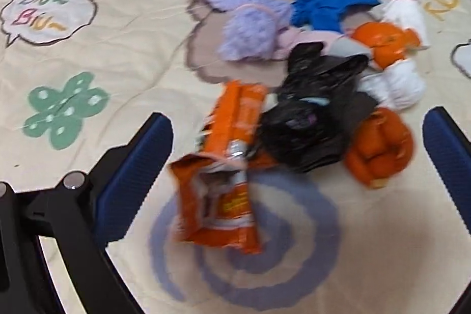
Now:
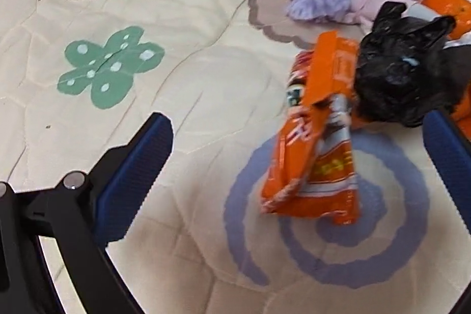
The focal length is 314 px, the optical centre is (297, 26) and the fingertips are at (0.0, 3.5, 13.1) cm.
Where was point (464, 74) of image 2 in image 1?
[354, 121]
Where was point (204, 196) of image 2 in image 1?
[137, 224]
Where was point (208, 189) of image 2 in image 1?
[140, 218]
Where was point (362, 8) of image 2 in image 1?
[289, 45]
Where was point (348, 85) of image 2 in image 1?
[248, 132]
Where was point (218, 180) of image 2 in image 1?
[147, 211]
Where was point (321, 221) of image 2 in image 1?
[231, 250]
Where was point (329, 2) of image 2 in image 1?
[250, 45]
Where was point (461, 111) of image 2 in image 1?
[372, 150]
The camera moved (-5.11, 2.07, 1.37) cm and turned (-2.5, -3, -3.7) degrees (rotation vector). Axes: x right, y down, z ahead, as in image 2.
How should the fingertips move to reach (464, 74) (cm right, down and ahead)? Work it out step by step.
Same point in image 1: (354, 121)
Lens distortion: too large to triangulate
Estimated depth ~ 14.9 cm
Right of the camera ~ 8.9 cm
Down from the camera ~ 2.5 cm
From the fingertips = (right, down, depth) - fingertips = (8.9, 2.5, 14.9) - (0.0, 3.5, 13.1) = (8.9, -1.0, 1.8) cm
Between the fingers? no
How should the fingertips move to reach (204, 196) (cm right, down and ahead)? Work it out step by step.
Same point in image 1: (137, 224)
Lens distortion: too large to triangulate
Estimated depth ~ 14.3 cm
Right of the camera ~ -4.9 cm
Down from the camera ~ 9.0 cm
From the fingertips = (right, down, depth) - fingertips = (-4.9, 9.0, 14.3) - (0.0, 3.5, 13.1) = (-4.9, 5.5, 1.2) cm
Between the fingers? no
